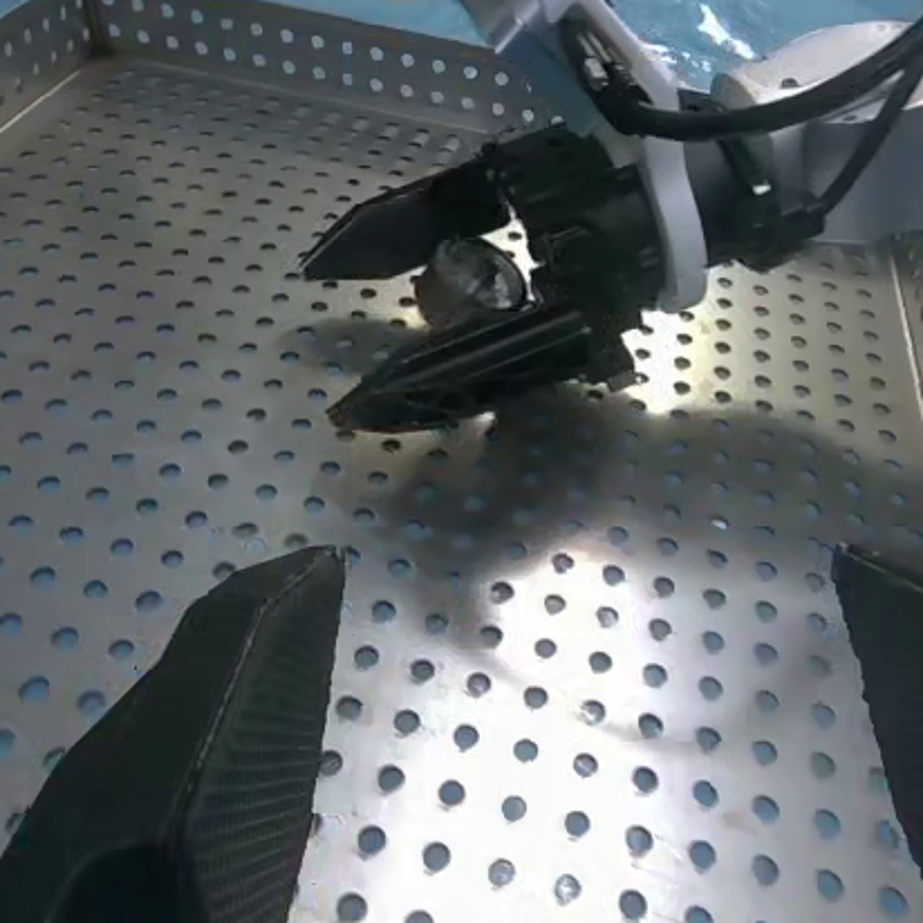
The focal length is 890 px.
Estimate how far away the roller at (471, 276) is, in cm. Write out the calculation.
Real size ≈ 3.5 cm
Opposite edges: (416, 291), (516, 265)
Size in the image = √((516 - 416)² + (291 - 265)²) = 103 px
Distance = focal length · real size / size in the image = 890 · 3.5 / 103 = 30.2 cm
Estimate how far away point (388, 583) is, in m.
0.24
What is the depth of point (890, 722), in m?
0.09
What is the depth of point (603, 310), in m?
0.25
